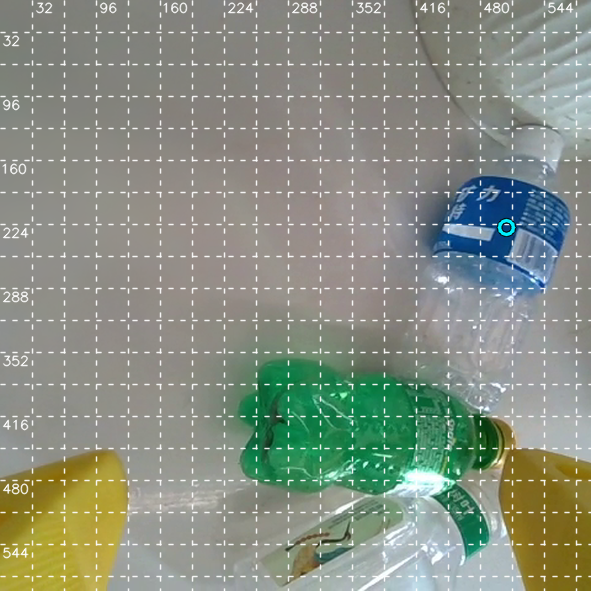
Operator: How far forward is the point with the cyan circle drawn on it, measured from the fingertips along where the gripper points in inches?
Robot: 6.6
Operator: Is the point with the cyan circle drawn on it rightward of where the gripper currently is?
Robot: Yes.
